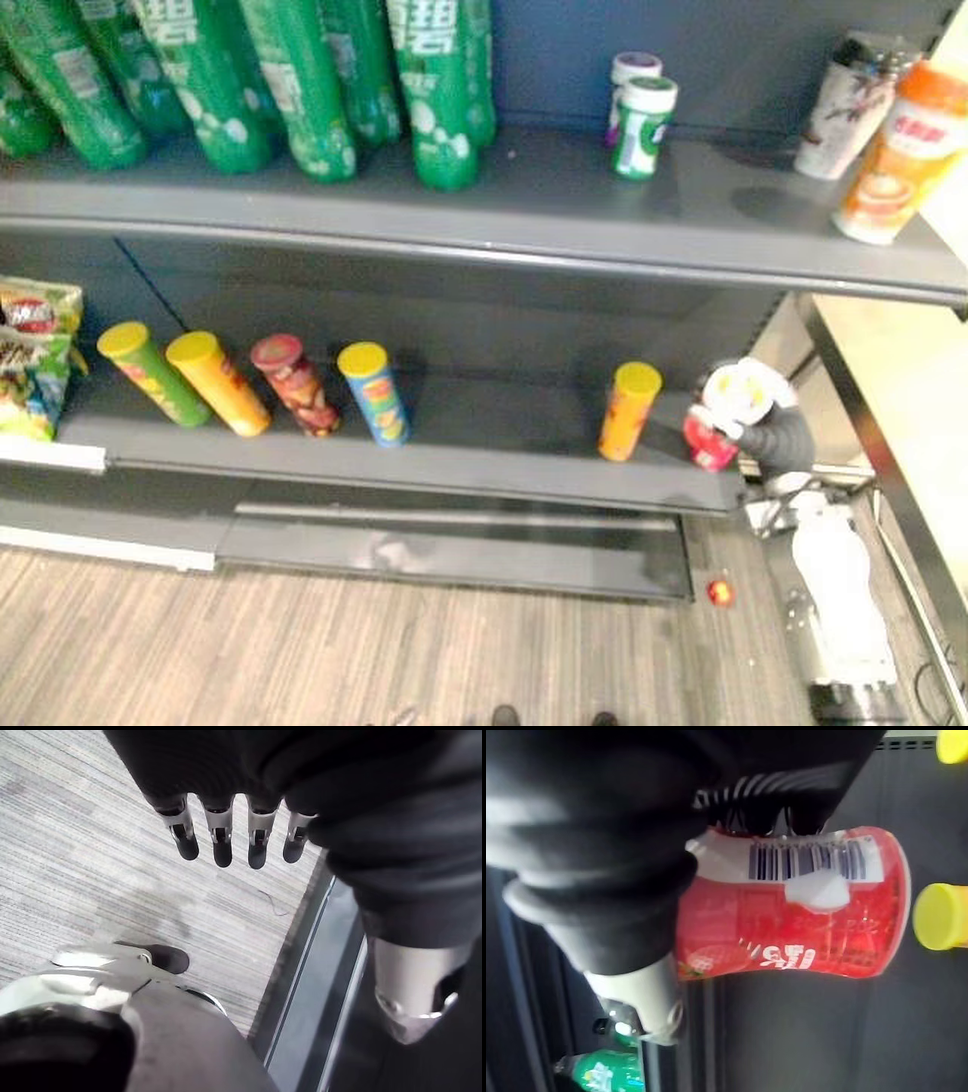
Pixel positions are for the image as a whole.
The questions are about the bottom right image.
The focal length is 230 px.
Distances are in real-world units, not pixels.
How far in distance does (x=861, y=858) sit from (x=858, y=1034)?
1.598ft

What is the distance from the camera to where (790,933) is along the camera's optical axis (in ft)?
0.27

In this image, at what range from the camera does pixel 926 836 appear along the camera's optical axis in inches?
15.49

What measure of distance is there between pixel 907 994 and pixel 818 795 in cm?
48.5

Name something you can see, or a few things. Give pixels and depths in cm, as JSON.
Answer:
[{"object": "gum bottle", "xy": [804, 925], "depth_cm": 8.1}]

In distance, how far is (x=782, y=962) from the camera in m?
0.09

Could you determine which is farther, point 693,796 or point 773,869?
point 773,869

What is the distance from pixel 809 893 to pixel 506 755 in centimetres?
7.8

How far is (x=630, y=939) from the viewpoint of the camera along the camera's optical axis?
0.06 m

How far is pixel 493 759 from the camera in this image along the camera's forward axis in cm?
3.3

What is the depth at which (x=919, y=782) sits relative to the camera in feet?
1.29

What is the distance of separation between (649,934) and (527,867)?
0.03 m

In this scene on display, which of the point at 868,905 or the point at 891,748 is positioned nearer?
the point at 868,905

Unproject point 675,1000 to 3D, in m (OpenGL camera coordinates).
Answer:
(-0.018, -0.030, -0.078)

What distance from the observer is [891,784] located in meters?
0.40

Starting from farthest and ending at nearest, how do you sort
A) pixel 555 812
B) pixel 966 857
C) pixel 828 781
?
1. pixel 966 857
2. pixel 828 781
3. pixel 555 812

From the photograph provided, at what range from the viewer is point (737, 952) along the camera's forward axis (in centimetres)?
8.1

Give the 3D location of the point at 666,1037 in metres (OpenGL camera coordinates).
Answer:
(-0.022, -0.046, -0.081)
